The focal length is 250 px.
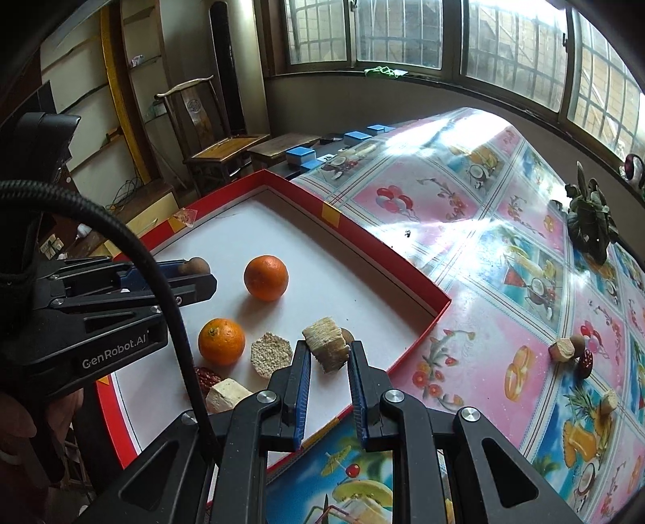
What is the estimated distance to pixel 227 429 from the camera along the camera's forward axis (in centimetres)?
6.4

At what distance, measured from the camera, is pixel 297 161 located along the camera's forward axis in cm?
34.6

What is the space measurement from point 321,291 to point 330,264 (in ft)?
0.099

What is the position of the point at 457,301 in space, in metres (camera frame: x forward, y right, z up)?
(0.198, 0.117, -0.013)

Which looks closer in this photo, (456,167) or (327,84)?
(456,167)

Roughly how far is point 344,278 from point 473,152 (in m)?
0.317

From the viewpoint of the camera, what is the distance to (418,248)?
241 mm

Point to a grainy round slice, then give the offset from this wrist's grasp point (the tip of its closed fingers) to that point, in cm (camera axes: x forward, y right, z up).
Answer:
(271, 354), offset (2.5, -3.6, -0.7)

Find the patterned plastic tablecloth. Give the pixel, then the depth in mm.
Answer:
[476,225], 263 mm

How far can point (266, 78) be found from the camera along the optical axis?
4.466 ft

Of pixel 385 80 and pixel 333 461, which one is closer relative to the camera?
pixel 333 461

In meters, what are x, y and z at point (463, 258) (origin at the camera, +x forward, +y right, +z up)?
(0.228, 0.144, 0.029)

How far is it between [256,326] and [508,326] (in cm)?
21.6

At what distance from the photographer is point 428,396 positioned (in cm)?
15.1

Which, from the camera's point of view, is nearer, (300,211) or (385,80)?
(300,211)

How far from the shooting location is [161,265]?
14.8cm

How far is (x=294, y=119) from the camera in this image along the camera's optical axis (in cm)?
150.8

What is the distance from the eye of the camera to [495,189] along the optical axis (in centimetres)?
28.7

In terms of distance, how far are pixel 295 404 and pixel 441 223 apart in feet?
0.878
